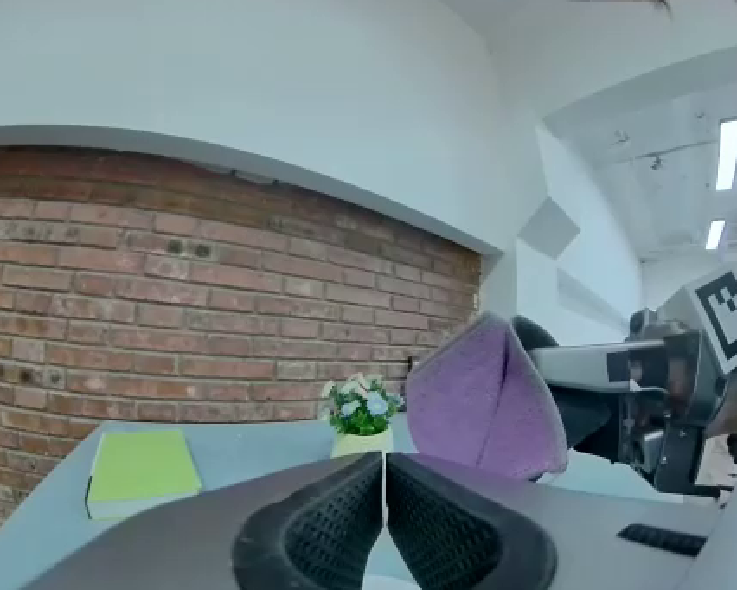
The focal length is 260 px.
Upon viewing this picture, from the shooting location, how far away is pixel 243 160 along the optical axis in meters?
0.61

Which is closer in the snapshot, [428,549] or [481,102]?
[428,549]

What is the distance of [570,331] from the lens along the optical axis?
177.8 centimetres

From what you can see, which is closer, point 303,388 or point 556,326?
point 303,388

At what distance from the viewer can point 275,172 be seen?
0.67 m

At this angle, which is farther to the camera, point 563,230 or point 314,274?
point 563,230

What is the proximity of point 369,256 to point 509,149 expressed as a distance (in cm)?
88.6

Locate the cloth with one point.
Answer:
(483,400)

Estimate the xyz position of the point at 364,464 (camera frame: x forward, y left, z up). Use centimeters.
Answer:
(9.0, 0.2, -6.6)

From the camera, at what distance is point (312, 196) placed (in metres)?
0.80

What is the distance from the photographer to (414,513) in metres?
0.07

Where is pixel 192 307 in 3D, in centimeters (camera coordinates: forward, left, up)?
(59.9, 44.3, -2.2)

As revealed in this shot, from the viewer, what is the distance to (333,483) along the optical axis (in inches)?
2.88

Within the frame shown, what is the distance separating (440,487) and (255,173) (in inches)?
31.65

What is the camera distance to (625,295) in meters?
2.54

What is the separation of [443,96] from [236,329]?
1.22 meters

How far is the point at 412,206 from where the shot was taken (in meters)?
0.81

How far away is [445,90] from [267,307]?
1172 millimetres
